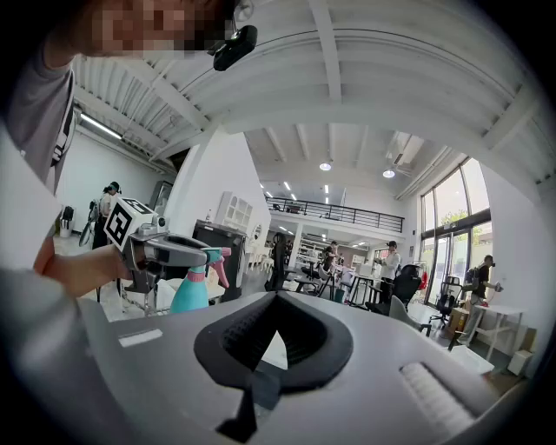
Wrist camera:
- depth from camera for the bottle at <192, 283>
I need it in m.
= 0.2
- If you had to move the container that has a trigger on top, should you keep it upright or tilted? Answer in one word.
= Upright
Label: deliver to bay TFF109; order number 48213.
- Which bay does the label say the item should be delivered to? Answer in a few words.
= Bay TFF109
- Find the depth of the point at <221, 200>. I need it in m.
= 3.0
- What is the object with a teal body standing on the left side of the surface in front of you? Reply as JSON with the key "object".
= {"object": "spray bottle"}
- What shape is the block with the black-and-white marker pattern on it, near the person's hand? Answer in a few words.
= A cube
- What's the distance from my viewpoint to the point at <166, 308> (m)?
= 0.6
